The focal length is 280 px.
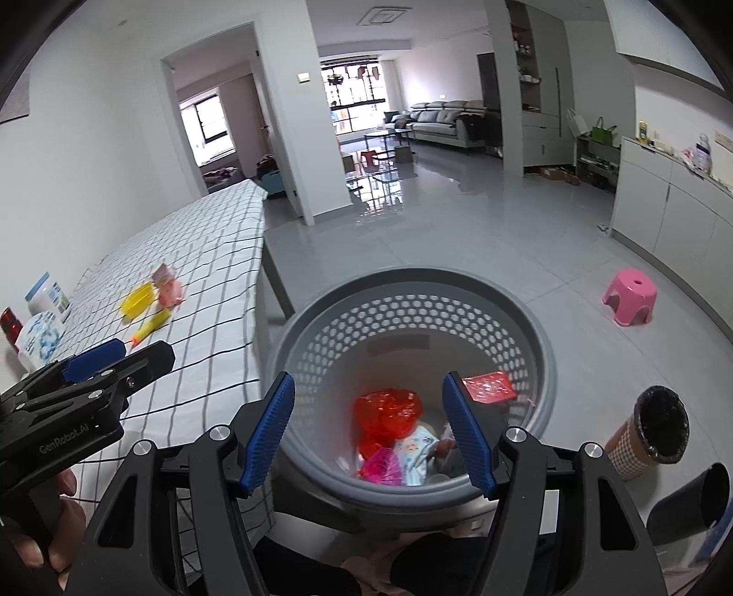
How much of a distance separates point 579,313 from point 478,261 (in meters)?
0.673

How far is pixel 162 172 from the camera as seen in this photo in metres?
1.575

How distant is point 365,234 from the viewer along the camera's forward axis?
2.033 meters

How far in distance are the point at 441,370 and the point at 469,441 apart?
0.309 m

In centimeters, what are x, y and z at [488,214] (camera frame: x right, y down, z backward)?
(96.1, -78.4, -200.9)

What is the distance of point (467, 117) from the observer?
3284mm

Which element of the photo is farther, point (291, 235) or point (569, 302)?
point (291, 235)

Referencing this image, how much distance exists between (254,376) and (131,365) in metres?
0.118

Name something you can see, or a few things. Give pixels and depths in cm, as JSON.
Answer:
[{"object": "red carton", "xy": [488, 387], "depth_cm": 24.9}, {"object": "red plastic bag", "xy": [387, 413], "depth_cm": 35.5}, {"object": "pale printed wrapper", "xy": [419, 451], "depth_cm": 33.7}, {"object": "grey perforated basket", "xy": [412, 294], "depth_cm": 34.7}, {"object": "pink scrap", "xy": [380, 470], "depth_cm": 35.5}]

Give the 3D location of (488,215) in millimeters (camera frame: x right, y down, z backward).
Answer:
(954, -771, -1996)

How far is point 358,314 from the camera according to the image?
350mm

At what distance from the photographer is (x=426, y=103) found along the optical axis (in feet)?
15.647

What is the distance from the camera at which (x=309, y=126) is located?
184.5cm

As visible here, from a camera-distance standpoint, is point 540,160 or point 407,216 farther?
point 540,160

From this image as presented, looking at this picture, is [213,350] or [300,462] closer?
[300,462]

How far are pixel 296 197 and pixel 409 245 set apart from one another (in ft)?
4.234

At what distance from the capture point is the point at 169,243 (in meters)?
0.590

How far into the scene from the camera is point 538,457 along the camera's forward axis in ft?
0.201
